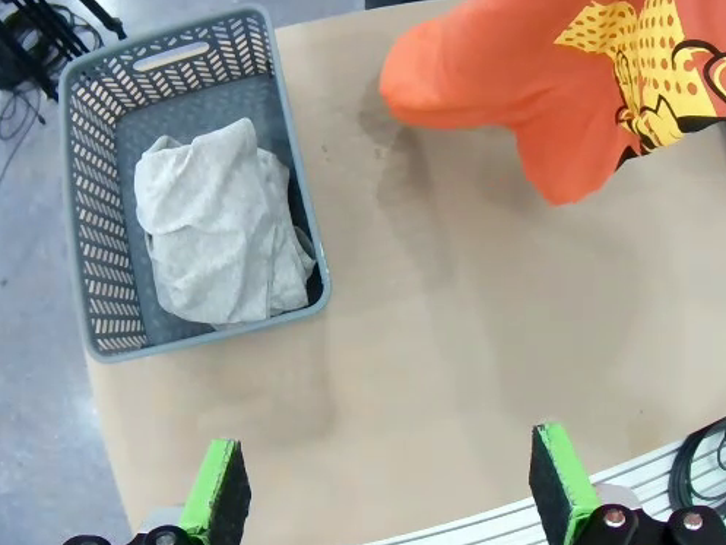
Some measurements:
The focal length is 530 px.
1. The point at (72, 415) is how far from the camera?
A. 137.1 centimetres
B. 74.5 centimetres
A
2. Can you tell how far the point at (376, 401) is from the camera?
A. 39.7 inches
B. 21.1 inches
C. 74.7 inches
B
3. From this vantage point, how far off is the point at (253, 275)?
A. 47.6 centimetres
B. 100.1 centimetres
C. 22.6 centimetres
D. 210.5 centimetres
A
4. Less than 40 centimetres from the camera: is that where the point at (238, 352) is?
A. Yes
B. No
B
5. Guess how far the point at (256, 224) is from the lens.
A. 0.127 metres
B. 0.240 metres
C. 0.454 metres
C
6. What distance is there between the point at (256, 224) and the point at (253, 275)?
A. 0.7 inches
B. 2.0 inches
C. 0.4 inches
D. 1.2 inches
B
